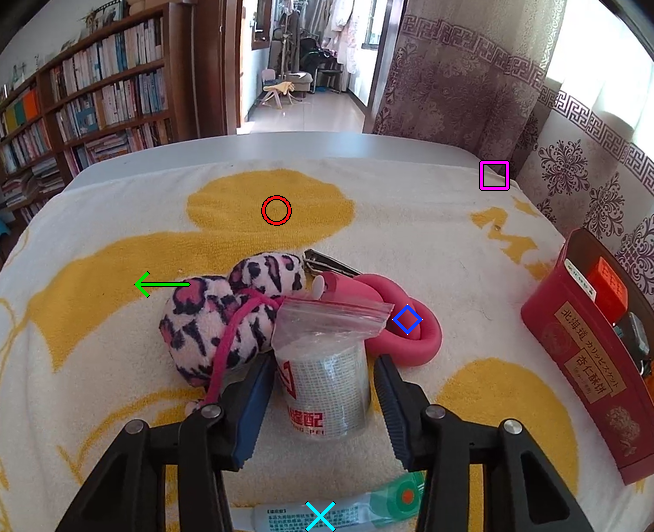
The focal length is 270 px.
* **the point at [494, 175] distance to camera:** 37.7 centimetres
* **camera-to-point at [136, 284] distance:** 16.1 centimetres
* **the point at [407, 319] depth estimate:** 14.3 centimetres
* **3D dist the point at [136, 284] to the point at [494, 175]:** 50.7 centimetres
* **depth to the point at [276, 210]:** 23.2 centimetres
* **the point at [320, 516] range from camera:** 7.3 centimetres
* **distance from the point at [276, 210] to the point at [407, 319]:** 14.9 centimetres
